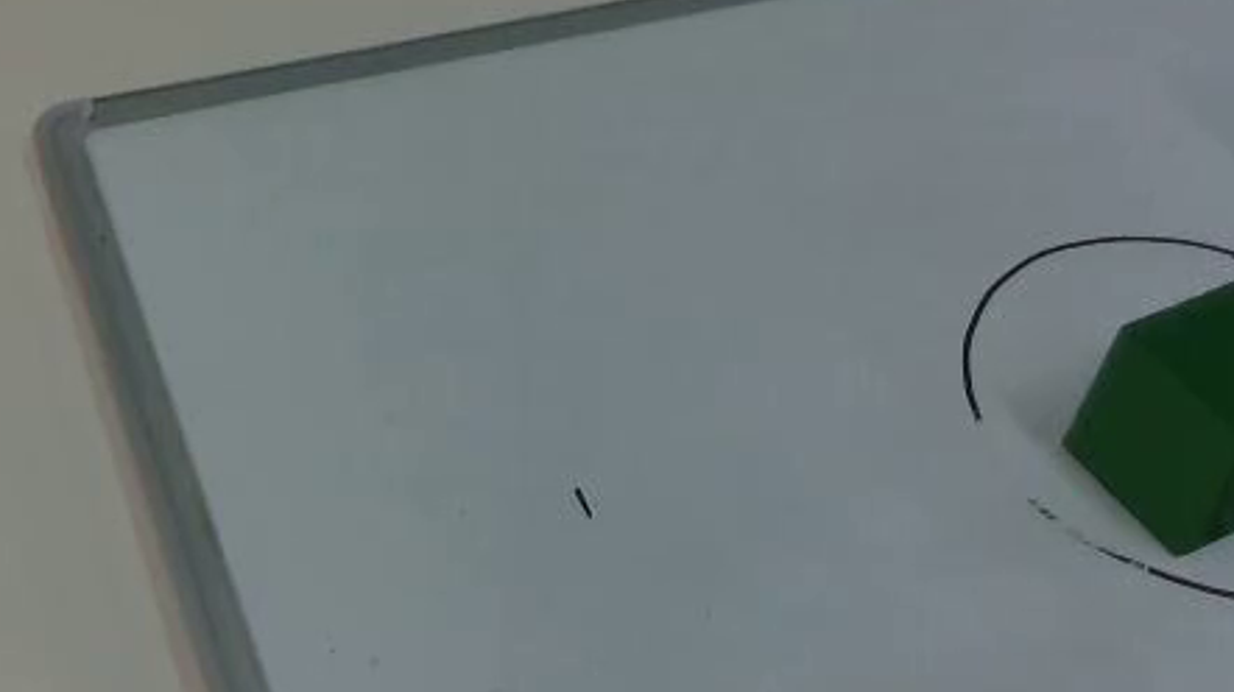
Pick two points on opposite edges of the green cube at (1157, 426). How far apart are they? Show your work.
Actual span ≈ 6.5 cm
Opposite edges: (1157, 313), (1157, 539)
Span in pixels = 539 - 313 = 226 px
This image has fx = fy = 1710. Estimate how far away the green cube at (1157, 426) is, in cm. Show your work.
Distance = focal length · actual span / span in pixels = 1710 · 6.5 / 226 = 49.2 cm
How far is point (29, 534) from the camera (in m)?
0.50
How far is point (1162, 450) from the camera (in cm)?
48.4
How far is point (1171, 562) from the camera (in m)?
0.49
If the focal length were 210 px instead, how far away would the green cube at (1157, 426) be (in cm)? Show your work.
Distance = focal length · actual span / span in pixels = 210 · 6.5 / 226 = 6.0 cm
